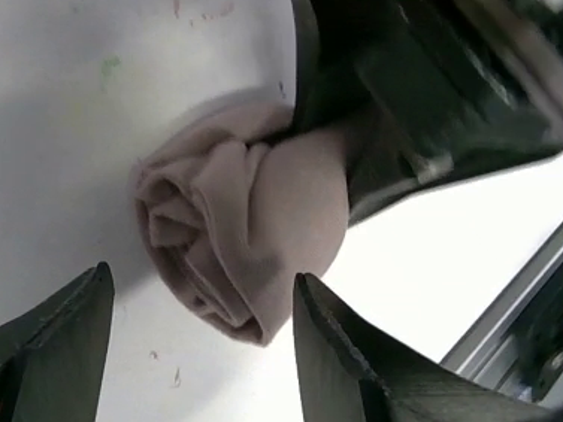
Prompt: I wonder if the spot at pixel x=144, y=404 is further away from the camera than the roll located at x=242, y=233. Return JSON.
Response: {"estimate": true}

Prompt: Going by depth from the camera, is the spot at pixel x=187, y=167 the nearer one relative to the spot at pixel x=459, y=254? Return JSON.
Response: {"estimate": true}

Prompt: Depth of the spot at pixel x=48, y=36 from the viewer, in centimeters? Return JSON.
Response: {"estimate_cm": 15.2}

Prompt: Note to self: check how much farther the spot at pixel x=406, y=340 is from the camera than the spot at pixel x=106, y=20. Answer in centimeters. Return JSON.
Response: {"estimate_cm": 13.6}

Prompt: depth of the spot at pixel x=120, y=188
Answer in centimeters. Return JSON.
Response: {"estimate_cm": 17.4}

